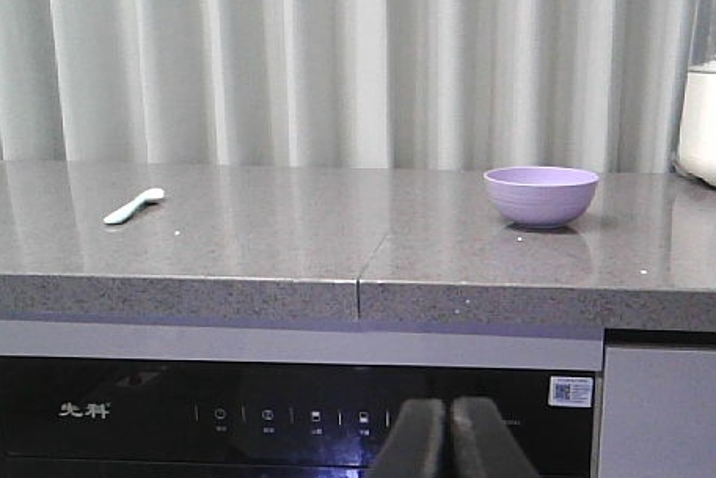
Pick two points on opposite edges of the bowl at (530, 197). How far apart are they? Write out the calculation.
Actual span ≈ 11.5 cm
Edges: (490, 197), (592, 197)
Span in the image = 592 − 490 = 102 px
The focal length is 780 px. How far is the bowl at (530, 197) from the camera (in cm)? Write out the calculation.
Depth = focal length × actual span / span in the image = 780 × 11.5 / 102 = 87.9 cm
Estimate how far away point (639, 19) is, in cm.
126.8
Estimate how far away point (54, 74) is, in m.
1.392
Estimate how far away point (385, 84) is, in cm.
129.1
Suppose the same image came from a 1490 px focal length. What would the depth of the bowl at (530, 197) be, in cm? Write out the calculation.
Depth = focal length × actual span / span in the image = 1490 × 11.5 / 102 = 168.0 cm
